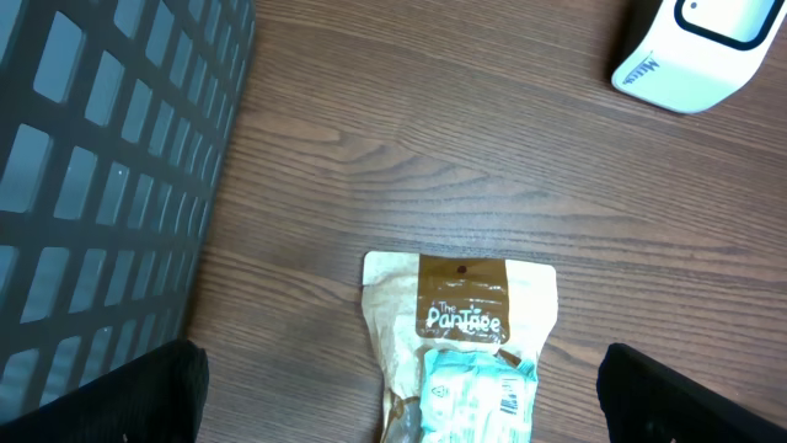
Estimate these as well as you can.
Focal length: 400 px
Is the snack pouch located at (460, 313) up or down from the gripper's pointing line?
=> To aim directly at the snack pouch located at (460, 313), the end effector must shift, in its own frame, down.
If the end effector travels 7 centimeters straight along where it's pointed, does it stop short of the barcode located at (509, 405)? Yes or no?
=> Yes
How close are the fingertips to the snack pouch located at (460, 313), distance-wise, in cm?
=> The snack pouch located at (460, 313) is located 20.9 centimeters from the end effector's fingertips.
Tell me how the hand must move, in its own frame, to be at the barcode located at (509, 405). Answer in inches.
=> In the gripper frame, the offset from the fingertips to the barcode located at (509, 405) is 3.1 inches to the right, 6.2 inches down and 4.6 inches forward.
